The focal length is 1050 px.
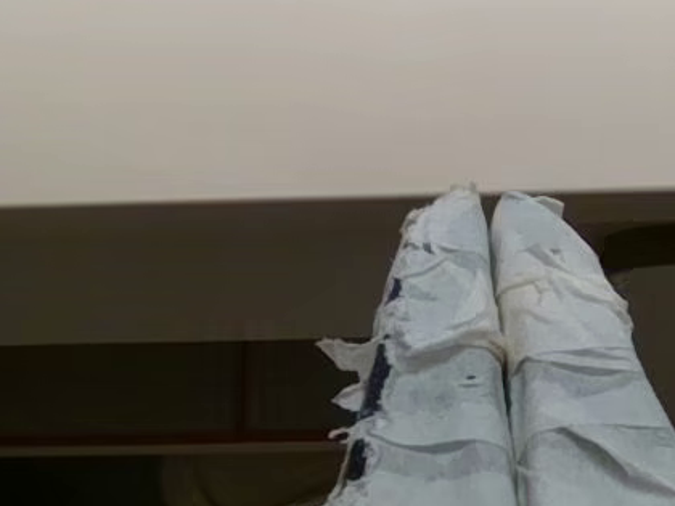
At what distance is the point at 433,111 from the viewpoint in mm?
322

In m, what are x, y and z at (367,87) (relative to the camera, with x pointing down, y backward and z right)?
(-0.051, -0.328, 0.010)

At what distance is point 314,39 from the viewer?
341 mm

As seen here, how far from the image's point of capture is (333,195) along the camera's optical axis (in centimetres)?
30.6

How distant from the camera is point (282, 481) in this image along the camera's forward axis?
77.8cm

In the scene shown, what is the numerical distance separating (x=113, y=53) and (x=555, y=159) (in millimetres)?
143

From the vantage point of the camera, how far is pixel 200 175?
312mm

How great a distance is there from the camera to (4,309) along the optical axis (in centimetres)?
36.0

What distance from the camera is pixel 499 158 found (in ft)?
1.018

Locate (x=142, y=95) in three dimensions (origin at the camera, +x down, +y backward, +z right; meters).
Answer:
(-0.048, -0.331, -0.059)

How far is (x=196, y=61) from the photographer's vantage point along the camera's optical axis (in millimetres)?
338

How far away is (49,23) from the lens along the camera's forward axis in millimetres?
351

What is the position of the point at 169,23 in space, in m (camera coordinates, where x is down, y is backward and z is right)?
(-0.074, -0.348, -0.053)
